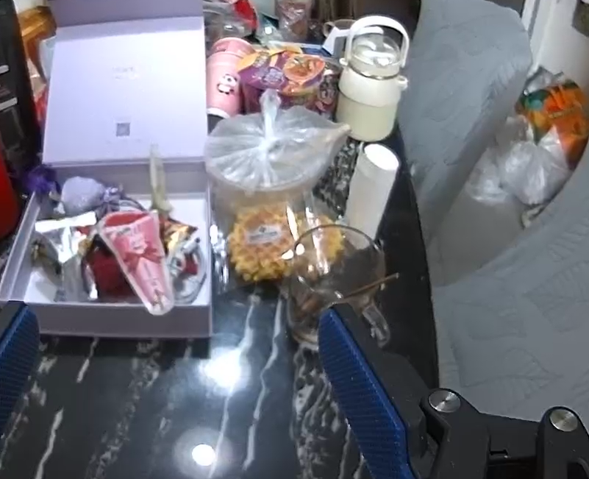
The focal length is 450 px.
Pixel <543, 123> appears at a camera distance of 175.2 cm.
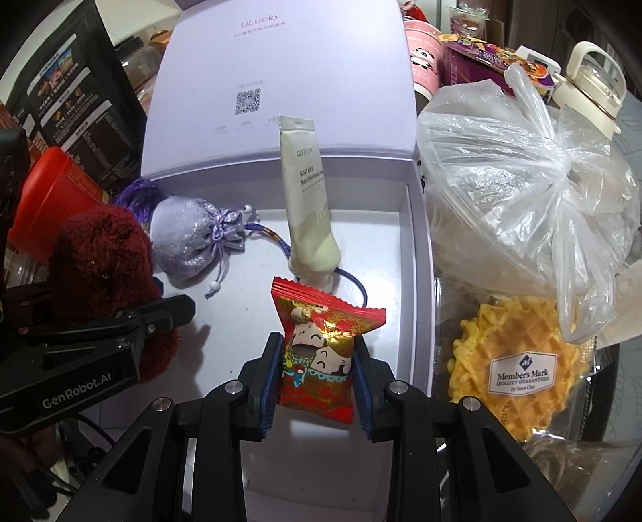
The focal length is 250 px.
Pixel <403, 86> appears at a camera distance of 11.5 cm.
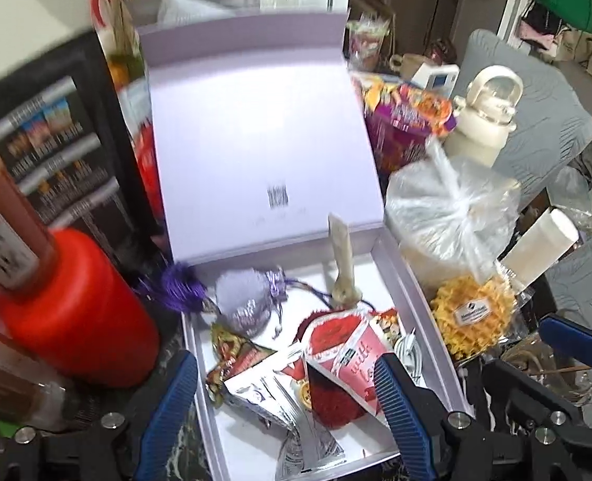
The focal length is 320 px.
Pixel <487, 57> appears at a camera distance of 60.2 cm.
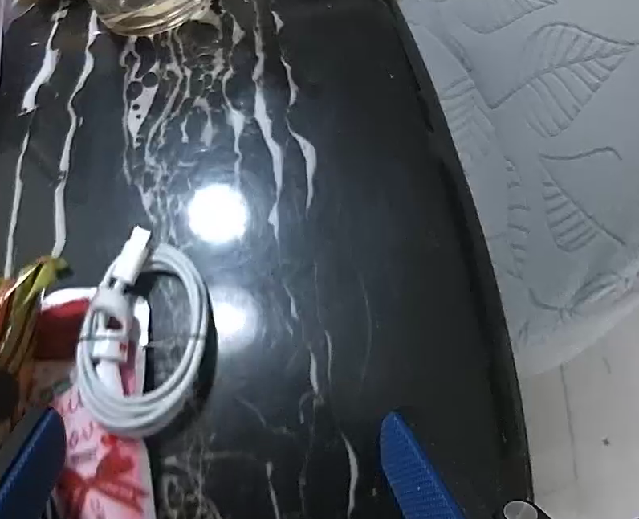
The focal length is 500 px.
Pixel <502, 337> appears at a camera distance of 18.9 cm.
